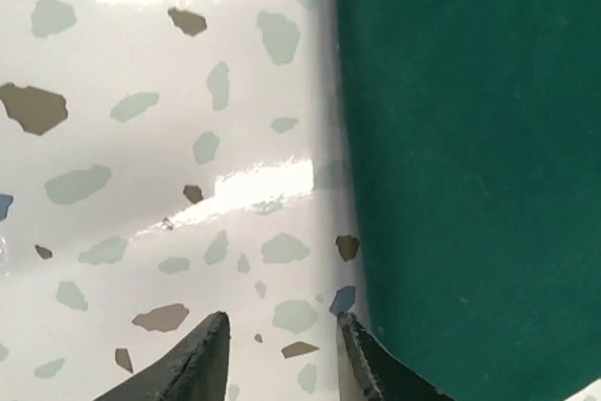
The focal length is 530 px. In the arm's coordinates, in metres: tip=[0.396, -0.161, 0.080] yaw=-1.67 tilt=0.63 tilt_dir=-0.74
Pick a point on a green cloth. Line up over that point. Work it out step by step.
Green cloth: at (540, 50)
Spot straight below the gripper: (222, 241)
Offset right in the image ≈ 0.138 m
Offset up in the image ≈ 0.071 m
Image right, in the arm's axes = (cos(yaw), sin(yaw)) = (cos(-1.67), sin(-1.67)) = (-0.099, -0.995)
Image up, in the arm's axes = (-sin(yaw), cos(yaw)) = (0.995, -0.099)
Move = offset right × image right + offset up × image up = 0.138 × (-0.099, -0.995) + 0.071 × (0.995, -0.099) = (0.057, -0.144) m
Goal = tip + move = (0.396, -0.161) + (0.057, -0.144) = (0.453, -0.305) m
Length of the move = √(0.057² + (-0.144)²) = 0.155 m
Lined up already (within 0.02 m)? 0.155 ≥ 0.02, so no
